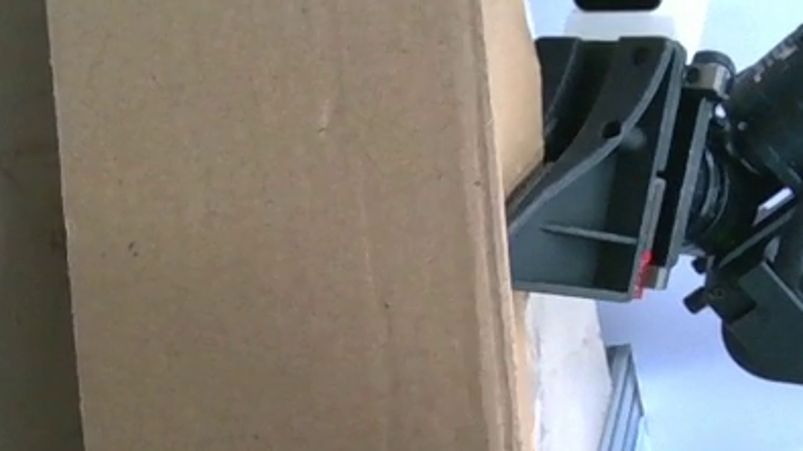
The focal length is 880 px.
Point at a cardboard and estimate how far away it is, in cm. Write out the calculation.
Pixel: (297, 82)
Opposite edges: (81, 357), (517, 341)
Size in the image = √((517 − 81)² + (357 − 341)²) = 436 px
Actual size ≈ 5.4 cm
Depth = focal length × actual size ÷ size in the image = 880 × 5.4 ÷ 436 = 10.9 cm
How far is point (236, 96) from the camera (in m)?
0.107
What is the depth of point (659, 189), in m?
0.338
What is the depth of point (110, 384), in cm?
10.8
